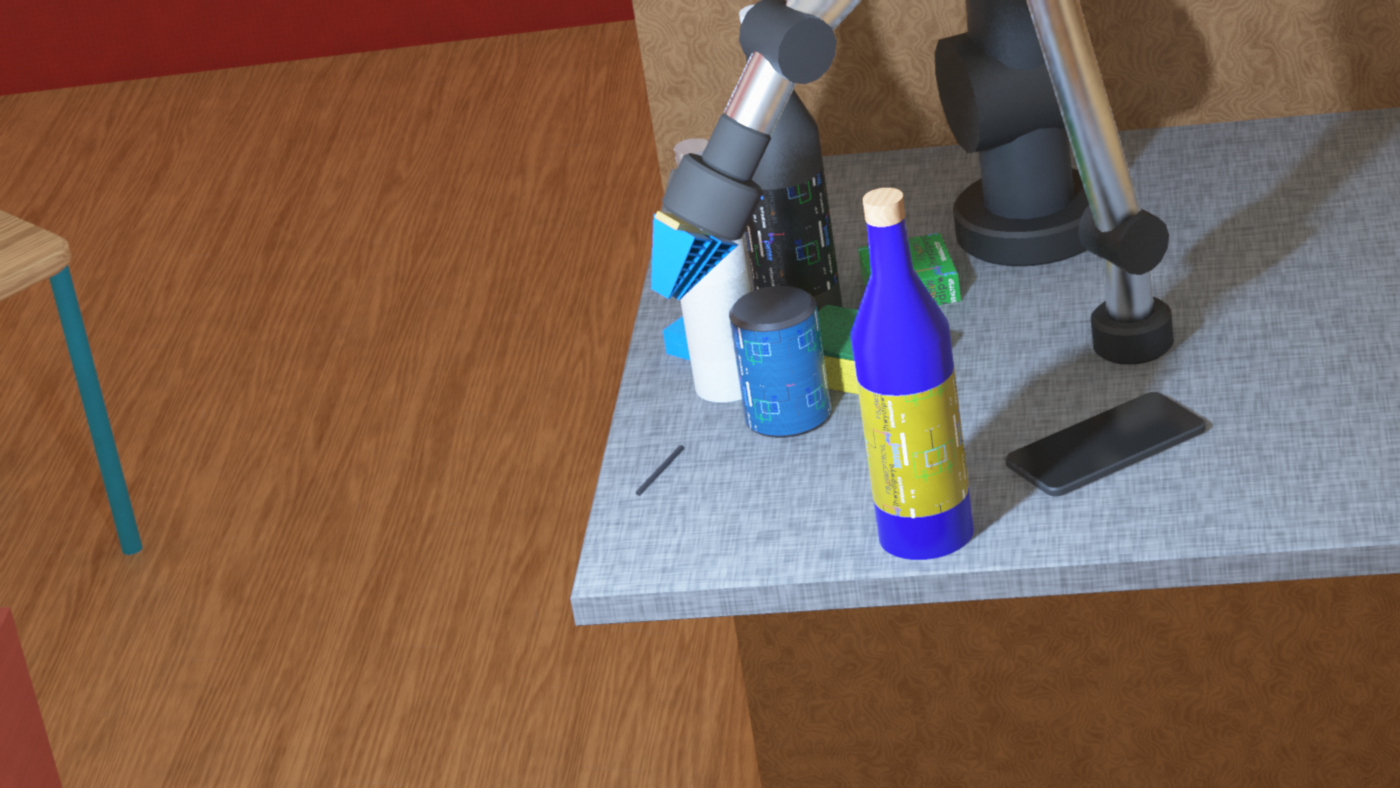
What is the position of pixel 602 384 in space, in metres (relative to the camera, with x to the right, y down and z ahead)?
(-0.137, -0.013, 4.767)

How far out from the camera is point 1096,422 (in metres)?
2.79

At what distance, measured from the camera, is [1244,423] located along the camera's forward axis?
2.77 metres

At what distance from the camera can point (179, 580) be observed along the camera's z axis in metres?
4.47

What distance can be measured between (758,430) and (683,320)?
19.1 centimetres

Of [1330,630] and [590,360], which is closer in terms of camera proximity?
[1330,630]

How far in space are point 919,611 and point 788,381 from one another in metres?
0.80

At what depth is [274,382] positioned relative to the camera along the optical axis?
4911 mm

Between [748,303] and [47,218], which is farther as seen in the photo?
[47,218]

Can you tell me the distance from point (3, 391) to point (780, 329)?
2.46 metres

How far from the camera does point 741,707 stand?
13.239ft

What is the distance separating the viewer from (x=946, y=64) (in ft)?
9.95

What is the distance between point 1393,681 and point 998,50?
959mm

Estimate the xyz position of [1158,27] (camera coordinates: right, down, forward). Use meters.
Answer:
(0.434, -0.347, 3.214)

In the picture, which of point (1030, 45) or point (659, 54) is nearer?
point (1030, 45)

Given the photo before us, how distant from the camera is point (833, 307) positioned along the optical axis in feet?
9.72

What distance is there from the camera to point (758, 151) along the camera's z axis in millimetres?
2593
